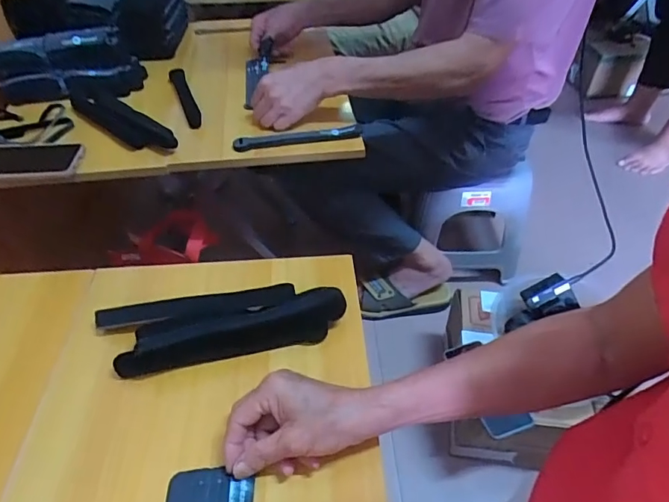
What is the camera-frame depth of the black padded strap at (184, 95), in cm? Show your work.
Edge pixels: (174, 69), (198, 128)
Real size across the view: about 11.2 cm
Apparent size = sqrt((198 - 174)^2 + (128 - 69)^2) = 64 px
Focal length: about 450 px
Depth = focal length * real size / apparent size = 450 * 11.2 / 64 = 78.8 cm
